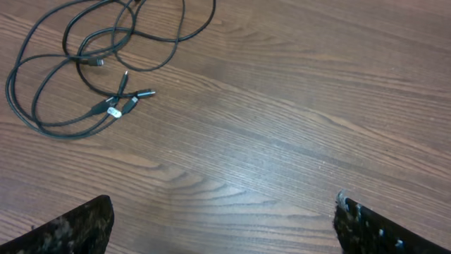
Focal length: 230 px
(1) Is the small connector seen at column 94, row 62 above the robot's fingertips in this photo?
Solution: yes
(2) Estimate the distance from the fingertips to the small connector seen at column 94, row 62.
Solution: 0.384 meters
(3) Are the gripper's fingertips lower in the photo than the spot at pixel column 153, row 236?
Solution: no
